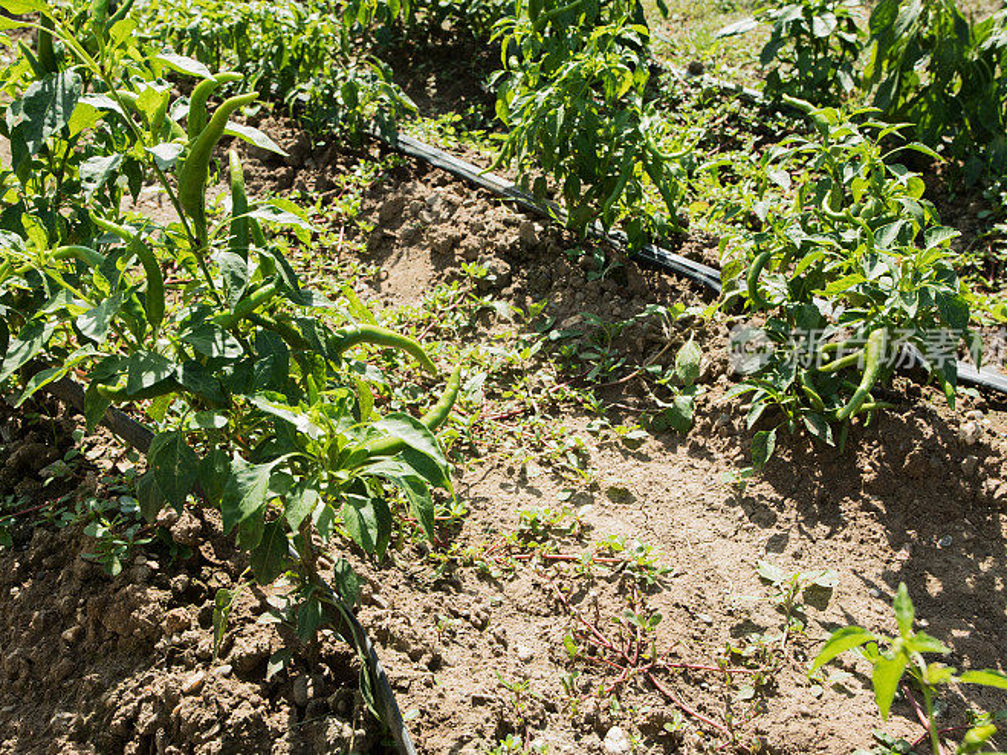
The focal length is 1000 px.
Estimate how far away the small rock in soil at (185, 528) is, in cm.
271.5
